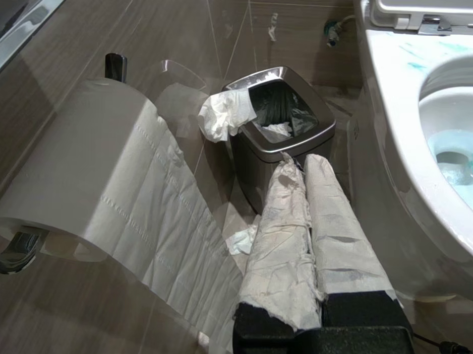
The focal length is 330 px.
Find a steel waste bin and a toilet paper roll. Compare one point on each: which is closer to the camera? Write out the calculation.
Steel waste bin: at (254, 155), depth ~ 63.8 cm
Toilet paper roll: at (83, 165), depth ~ 18.5 cm
Comparison: 18.5 < 63.8
Closer: toilet paper roll
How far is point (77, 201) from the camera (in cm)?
17.5
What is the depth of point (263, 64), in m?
1.110
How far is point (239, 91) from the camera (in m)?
0.651
